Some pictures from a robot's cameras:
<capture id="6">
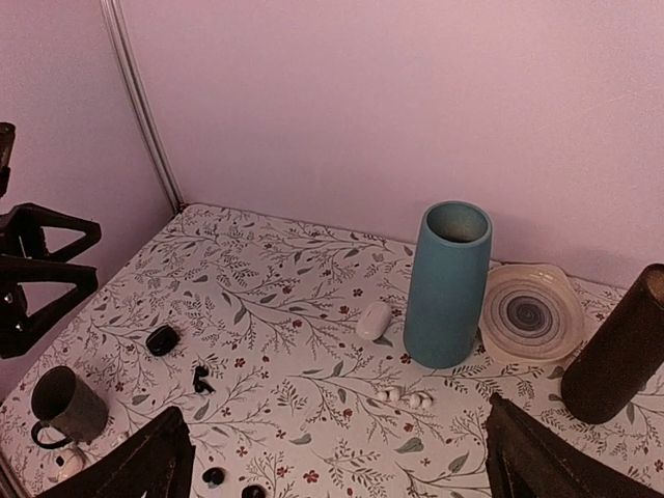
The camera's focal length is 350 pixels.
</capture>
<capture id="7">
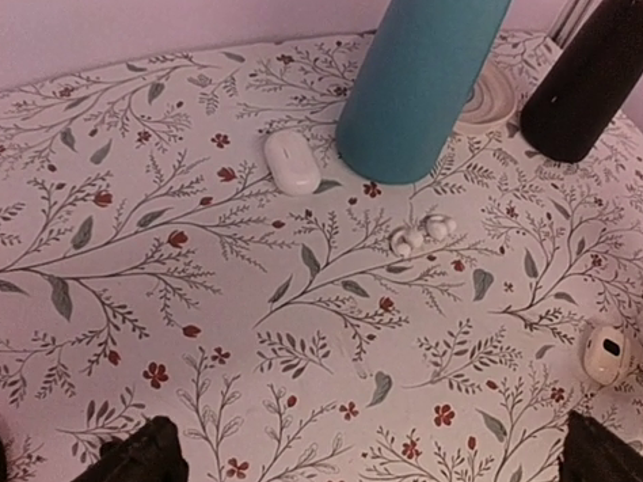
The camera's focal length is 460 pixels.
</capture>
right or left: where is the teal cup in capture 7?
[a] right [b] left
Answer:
[a] right
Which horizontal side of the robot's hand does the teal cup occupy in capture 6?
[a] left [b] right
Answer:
[b] right
